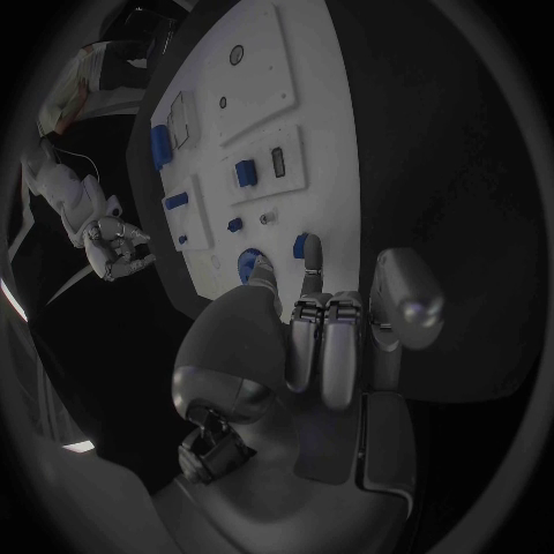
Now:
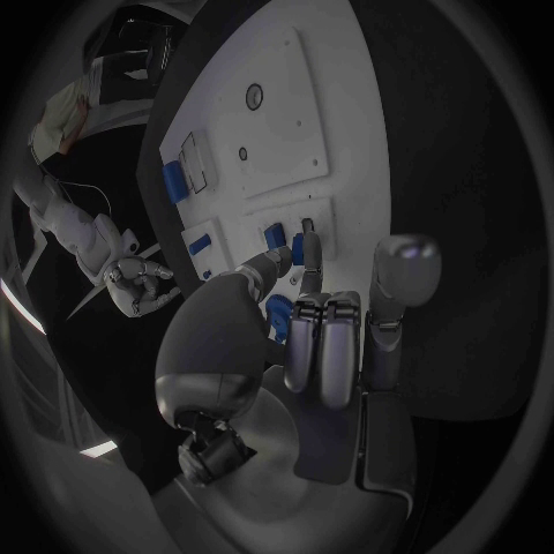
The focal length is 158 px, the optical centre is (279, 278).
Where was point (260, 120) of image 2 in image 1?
[239, 71]
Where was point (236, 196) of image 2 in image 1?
[214, 147]
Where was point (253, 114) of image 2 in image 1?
[234, 68]
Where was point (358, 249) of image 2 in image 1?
[327, 175]
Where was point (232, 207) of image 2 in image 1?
[210, 159]
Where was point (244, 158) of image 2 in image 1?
[223, 106]
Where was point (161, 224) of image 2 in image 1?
[144, 201]
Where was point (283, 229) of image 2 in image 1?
[254, 164]
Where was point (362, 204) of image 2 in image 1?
[328, 128]
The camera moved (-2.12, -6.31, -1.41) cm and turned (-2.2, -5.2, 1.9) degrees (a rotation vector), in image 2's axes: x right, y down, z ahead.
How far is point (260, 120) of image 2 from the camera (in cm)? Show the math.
In image 1: (239, 71)
Lens distortion: too large to triangulate
Estimated depth: about 12.2 cm
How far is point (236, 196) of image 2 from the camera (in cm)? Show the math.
In image 1: (214, 147)
Lens distortion: too large to triangulate
Estimated depth: about 19.7 cm
